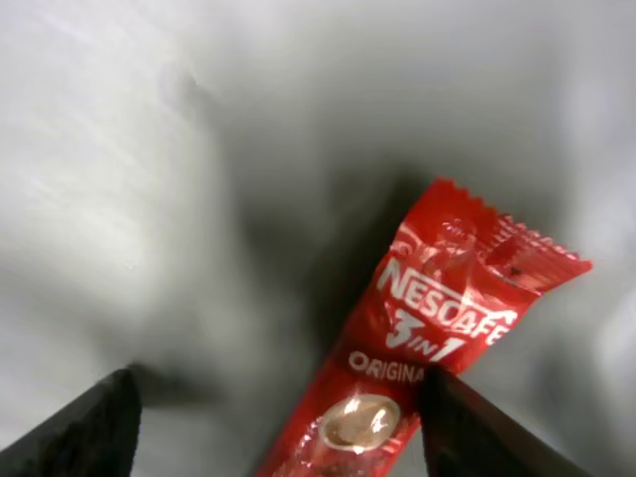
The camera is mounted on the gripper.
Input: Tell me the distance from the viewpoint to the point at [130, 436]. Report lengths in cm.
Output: 9.0
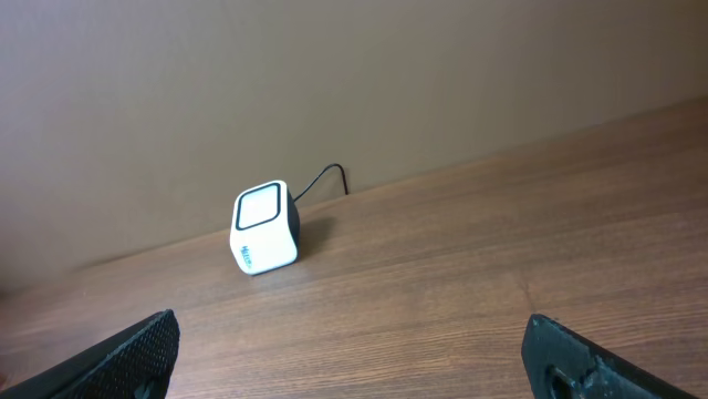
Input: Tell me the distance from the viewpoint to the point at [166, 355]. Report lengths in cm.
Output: 8.9
